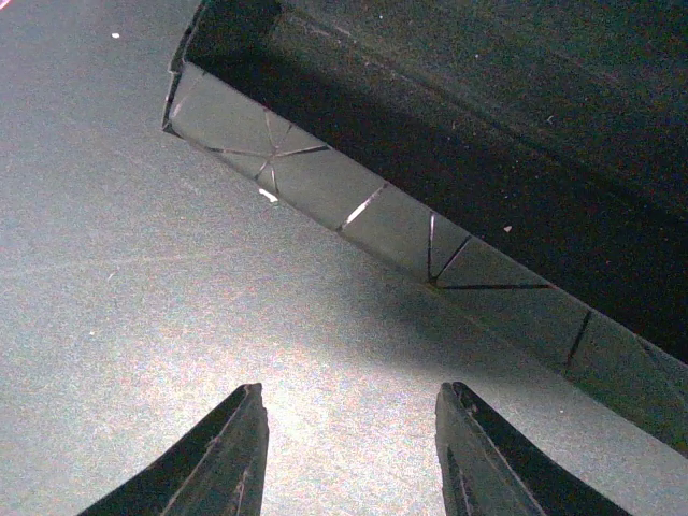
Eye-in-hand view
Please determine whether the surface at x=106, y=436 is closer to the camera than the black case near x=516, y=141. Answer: no
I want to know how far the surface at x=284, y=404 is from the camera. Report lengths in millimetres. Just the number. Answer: 141
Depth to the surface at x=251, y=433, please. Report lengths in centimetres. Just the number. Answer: 8.2
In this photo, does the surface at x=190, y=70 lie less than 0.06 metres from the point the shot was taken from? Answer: no
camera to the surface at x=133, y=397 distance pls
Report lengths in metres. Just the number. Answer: 0.152
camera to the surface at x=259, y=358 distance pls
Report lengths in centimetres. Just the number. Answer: 14.2
